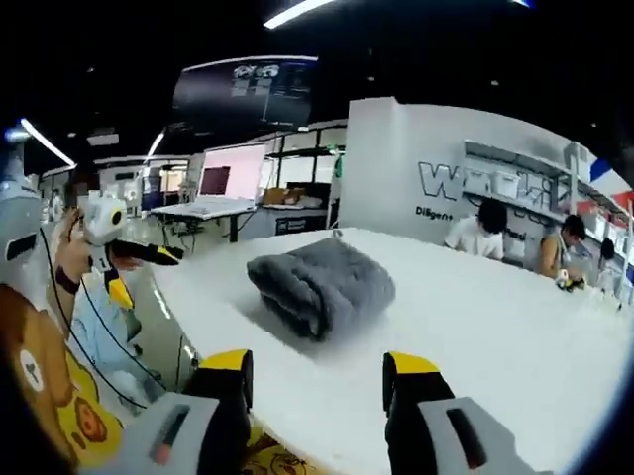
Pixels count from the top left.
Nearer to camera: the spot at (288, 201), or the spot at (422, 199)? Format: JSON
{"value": "spot at (422, 199)"}
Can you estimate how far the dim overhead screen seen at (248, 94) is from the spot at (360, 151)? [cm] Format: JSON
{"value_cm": 264}
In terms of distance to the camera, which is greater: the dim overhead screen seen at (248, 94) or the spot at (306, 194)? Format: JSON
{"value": "spot at (306, 194)"}
